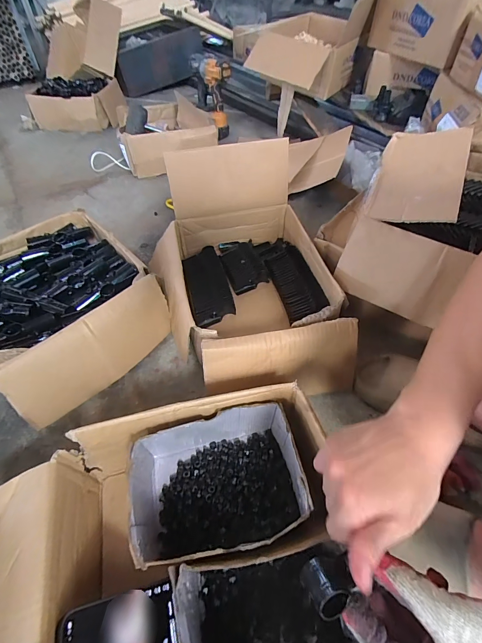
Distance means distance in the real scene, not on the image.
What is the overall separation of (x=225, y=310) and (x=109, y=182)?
32.46 inches

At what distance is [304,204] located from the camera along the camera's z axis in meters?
0.989

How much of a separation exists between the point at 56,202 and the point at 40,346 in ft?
2.449

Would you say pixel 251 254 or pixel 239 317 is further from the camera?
pixel 251 254

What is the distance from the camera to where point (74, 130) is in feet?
4.683

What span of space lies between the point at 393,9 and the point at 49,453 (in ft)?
4.568

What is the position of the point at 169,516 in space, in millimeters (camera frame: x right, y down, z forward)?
(-98, 268, 425)

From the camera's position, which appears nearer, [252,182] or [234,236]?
[252,182]

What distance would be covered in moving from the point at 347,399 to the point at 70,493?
44.0cm

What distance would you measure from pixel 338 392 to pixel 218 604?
34.7cm

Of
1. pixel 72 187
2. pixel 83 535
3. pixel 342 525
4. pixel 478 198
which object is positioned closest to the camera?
pixel 342 525

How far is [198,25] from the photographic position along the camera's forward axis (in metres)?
1.847

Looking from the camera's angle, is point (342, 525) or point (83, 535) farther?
point (83, 535)

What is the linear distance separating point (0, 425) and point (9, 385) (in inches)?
5.35

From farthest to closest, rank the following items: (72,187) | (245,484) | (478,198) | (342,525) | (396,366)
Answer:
(72,187) → (478,198) → (396,366) → (245,484) → (342,525)

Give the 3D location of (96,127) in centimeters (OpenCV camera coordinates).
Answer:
(-67.0, -89.9, 143.2)

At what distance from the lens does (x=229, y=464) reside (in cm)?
46.7

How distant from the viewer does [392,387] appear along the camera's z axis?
0.523 metres

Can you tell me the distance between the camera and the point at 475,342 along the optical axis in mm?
292

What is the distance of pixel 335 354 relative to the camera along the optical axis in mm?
515

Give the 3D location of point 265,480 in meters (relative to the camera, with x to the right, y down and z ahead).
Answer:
(0.036, 0.229, 0.443)

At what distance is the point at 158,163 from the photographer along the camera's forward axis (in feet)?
3.599

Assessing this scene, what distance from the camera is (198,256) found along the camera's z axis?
2.335ft
